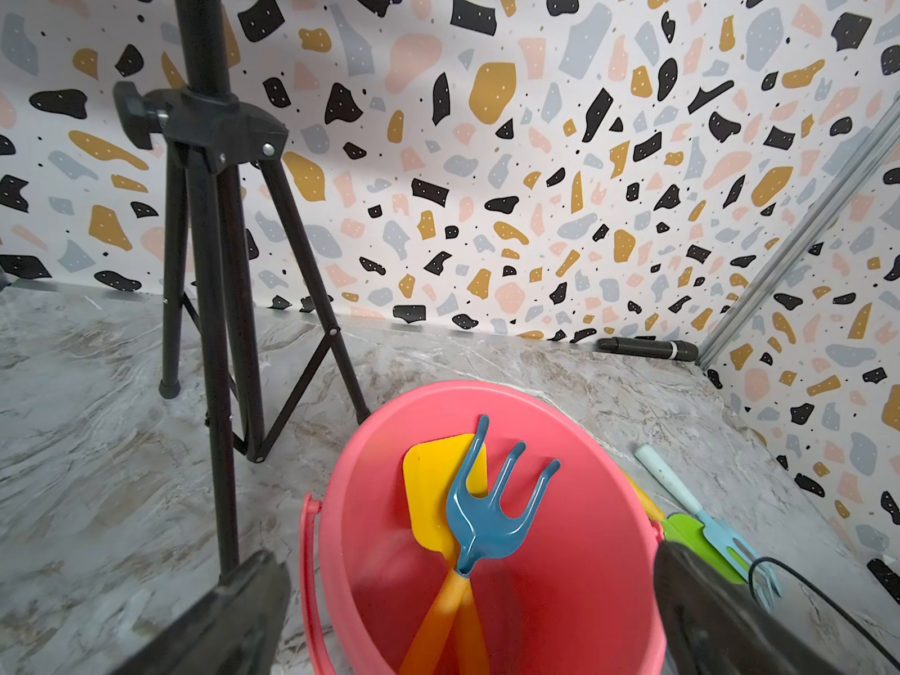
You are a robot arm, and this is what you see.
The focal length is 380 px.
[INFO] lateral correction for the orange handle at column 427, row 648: Left.
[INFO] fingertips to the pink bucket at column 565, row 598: 8 cm right, 21 cm down, 12 cm forward.
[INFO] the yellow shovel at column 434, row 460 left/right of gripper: Left.
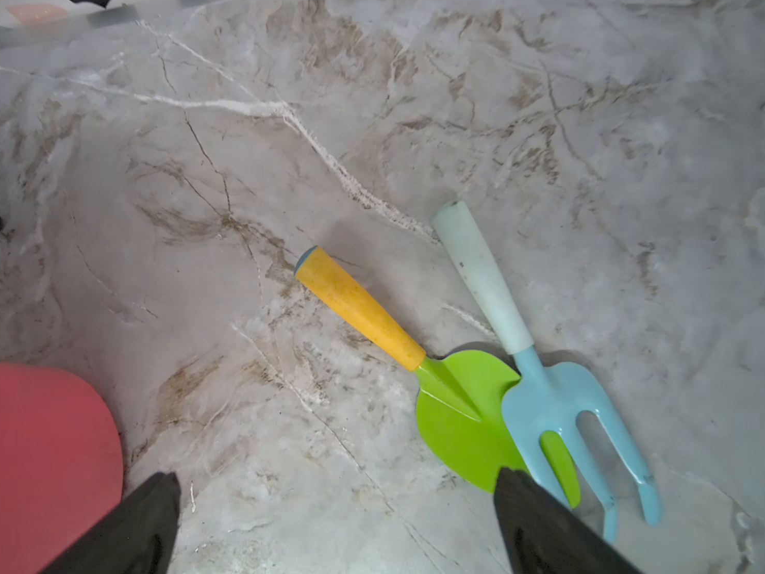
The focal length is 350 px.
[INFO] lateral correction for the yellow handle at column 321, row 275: Left.
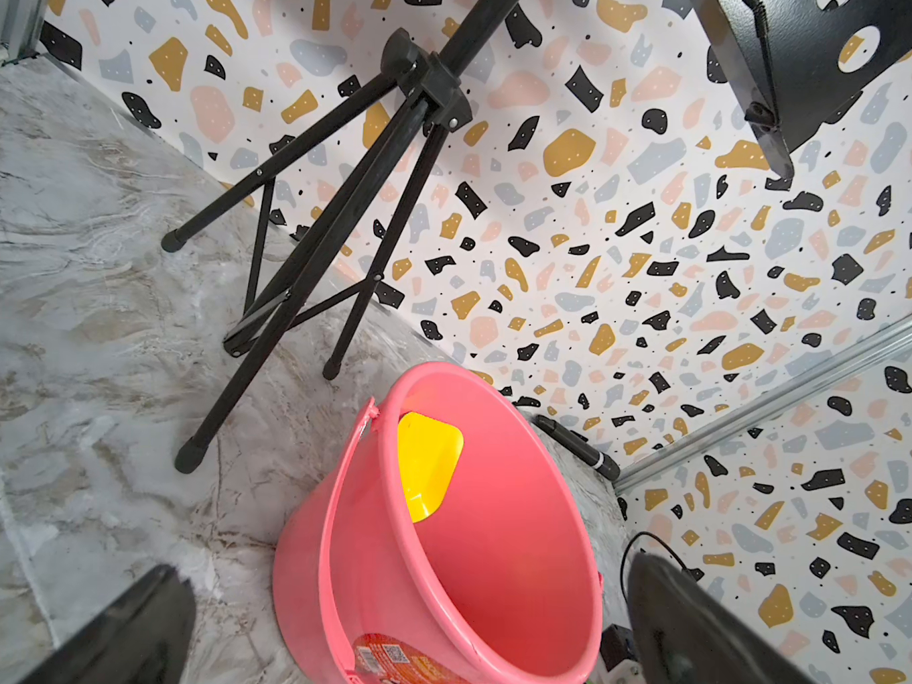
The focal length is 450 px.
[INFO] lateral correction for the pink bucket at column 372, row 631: Left.
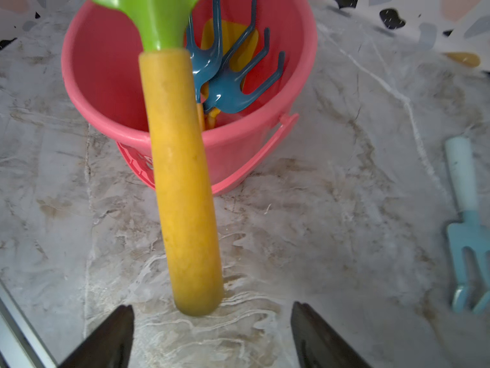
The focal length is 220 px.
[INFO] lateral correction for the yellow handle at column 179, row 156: Left.
